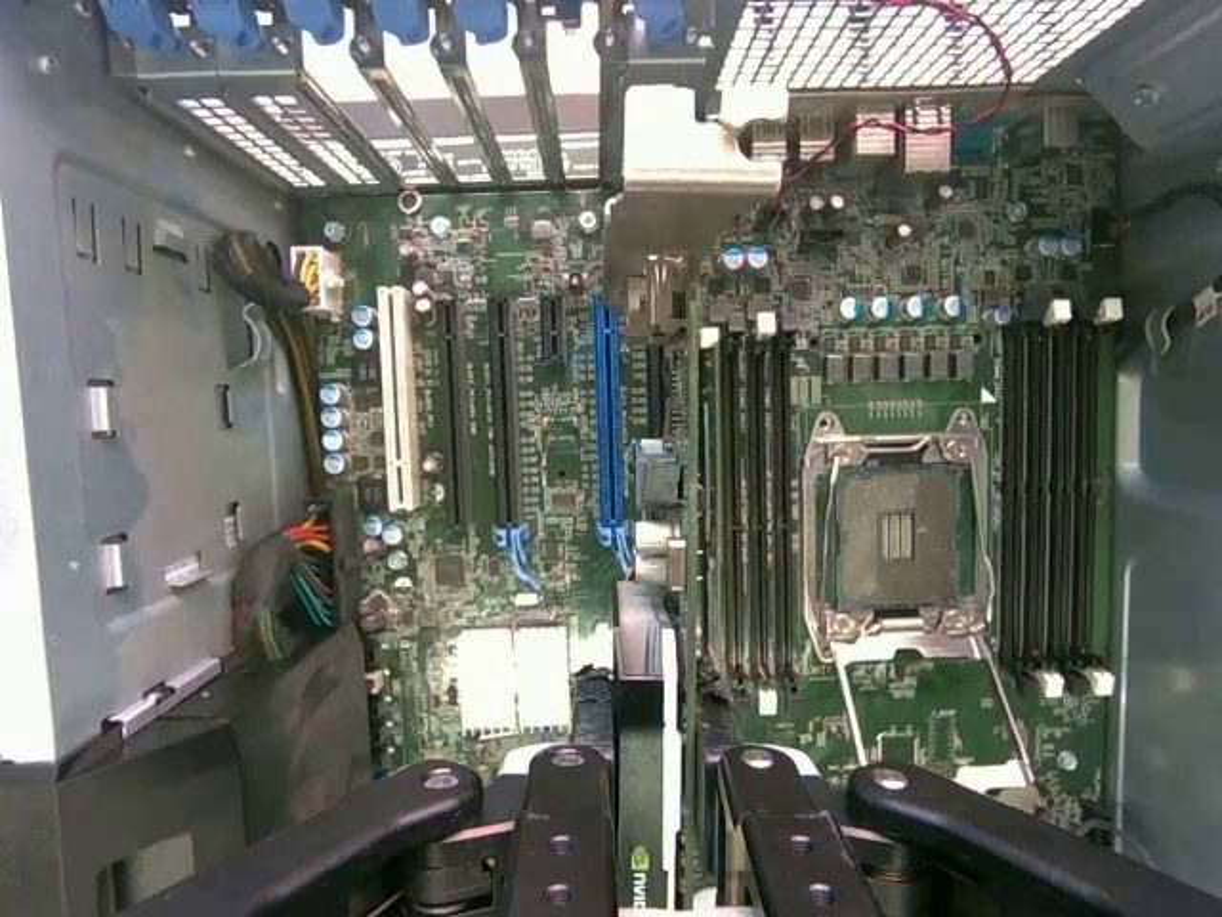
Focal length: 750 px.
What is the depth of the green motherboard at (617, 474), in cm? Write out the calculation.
Physical size ≈ 31.2 cm
Endpoints: (342, 474), (1110, 474)
Size in the image = 1110 - 342 = 768 px
Depth = focal length × physical size / size in the image = 750 × 31.2 / 768 = 30.5 cm
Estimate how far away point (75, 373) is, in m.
0.174
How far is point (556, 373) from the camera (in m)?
0.300
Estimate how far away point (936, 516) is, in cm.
30.4
